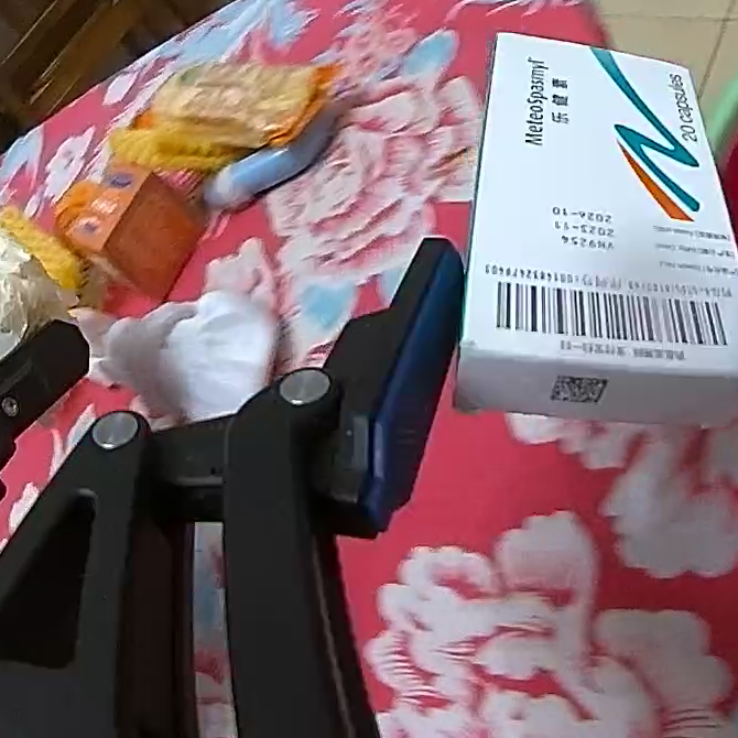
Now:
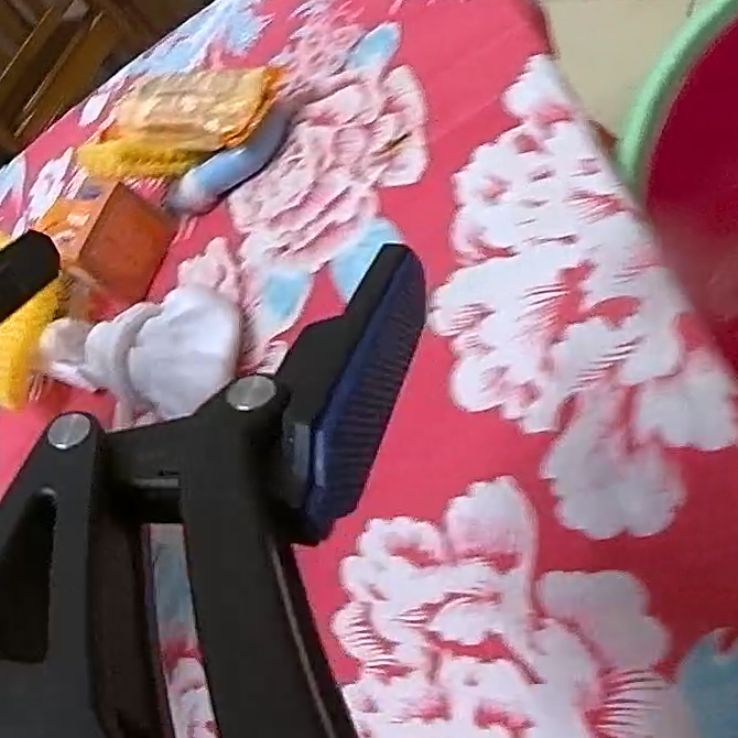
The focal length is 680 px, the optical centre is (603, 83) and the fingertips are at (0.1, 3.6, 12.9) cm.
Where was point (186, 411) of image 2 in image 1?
[230, 410]
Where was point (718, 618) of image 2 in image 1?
out of view
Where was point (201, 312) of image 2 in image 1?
[236, 318]
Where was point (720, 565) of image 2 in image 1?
out of view
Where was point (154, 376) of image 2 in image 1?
[185, 380]
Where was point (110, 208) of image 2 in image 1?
[141, 199]
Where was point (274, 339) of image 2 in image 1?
[315, 351]
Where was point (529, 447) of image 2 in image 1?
[591, 483]
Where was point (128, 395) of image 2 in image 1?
[155, 400]
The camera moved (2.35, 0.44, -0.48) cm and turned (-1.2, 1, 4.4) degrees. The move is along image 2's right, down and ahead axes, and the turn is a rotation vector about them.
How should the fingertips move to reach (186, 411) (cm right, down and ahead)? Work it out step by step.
Match in image 1: (230, 410)
Lens distortion: too large to triangulate
Depth by eye ~ 18.9 cm
Right of the camera ~ -15.0 cm
Down from the camera ~ 11.8 cm
Offset = (right, down, depth) - fingertips = (-15.0, 11.8, 18.9) - (0.1, 3.6, 12.9) = (-15.1, 8.2, 6.0) cm
Between the fingers? no
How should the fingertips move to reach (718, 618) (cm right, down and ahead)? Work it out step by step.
Match in image 1: out of view, so can't triangulate
Depth by eye ~ 12.5 cm
Right of the camera ~ 2.8 cm
Down from the camera ~ 13.0 cm
Offset = (right, down, depth) - fingertips = (2.8, 13.0, 12.5) - (0.1, 3.6, 12.9) = (2.7, 9.4, -0.4) cm
Between the fingers? no
